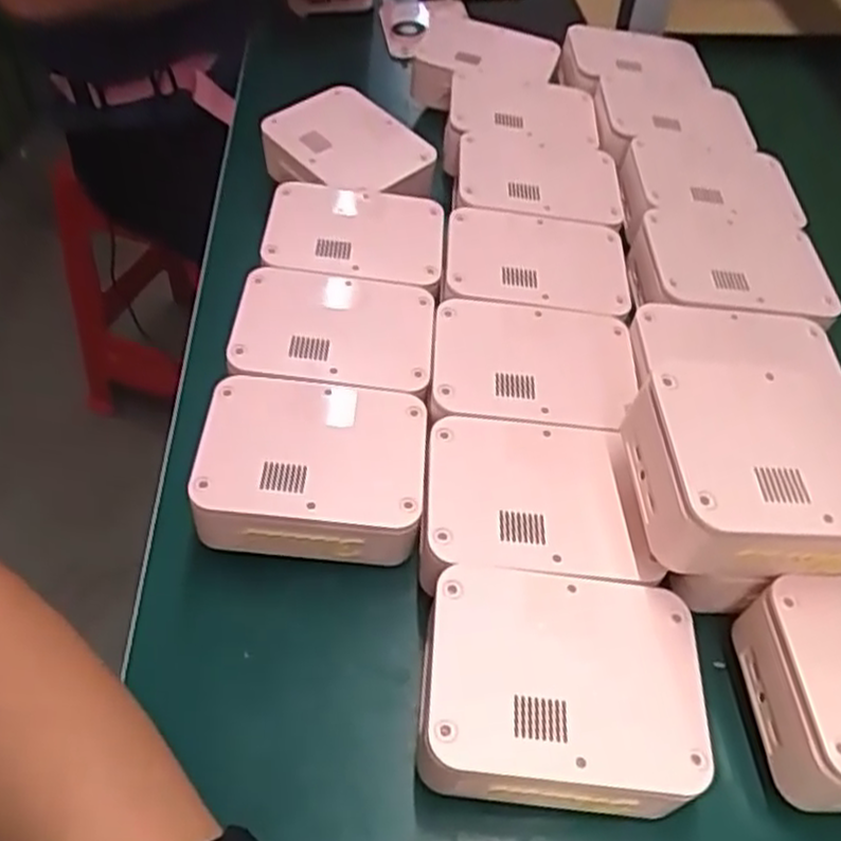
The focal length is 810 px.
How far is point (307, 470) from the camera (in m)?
0.451
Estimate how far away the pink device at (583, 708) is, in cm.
39.3
